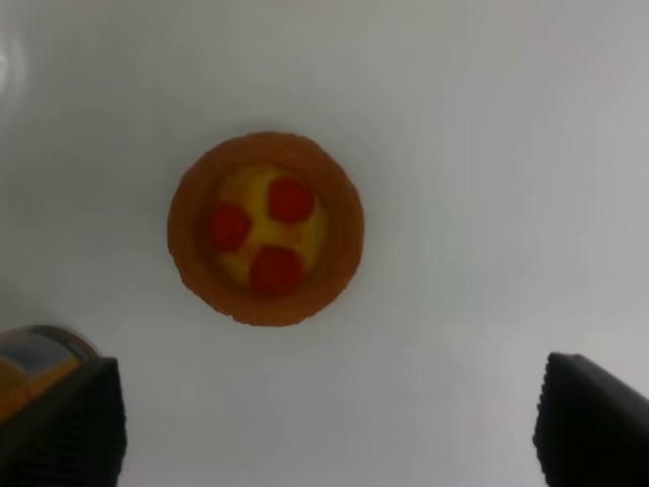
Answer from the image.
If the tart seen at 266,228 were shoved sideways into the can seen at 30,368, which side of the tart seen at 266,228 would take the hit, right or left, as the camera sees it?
Left
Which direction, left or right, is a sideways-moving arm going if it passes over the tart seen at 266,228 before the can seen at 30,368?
Left
